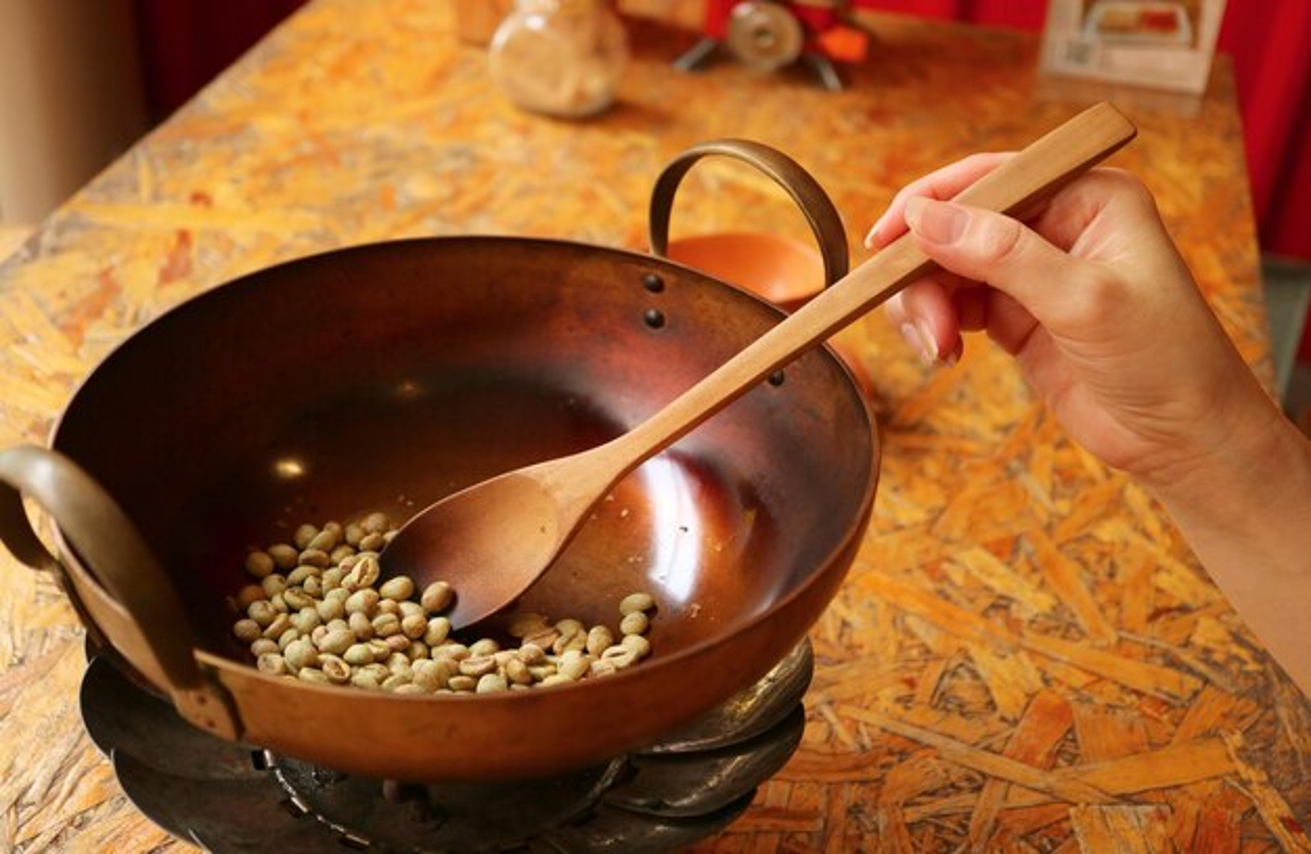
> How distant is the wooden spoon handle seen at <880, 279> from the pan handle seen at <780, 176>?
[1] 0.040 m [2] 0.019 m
1
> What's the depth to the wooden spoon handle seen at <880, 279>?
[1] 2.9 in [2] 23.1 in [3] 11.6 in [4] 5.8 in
2
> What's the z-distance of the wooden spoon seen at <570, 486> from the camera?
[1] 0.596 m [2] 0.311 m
1
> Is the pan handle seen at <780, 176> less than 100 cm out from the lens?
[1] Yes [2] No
1
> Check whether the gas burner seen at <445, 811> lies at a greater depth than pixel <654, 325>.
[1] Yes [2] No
2
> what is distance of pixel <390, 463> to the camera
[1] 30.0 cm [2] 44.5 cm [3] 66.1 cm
3
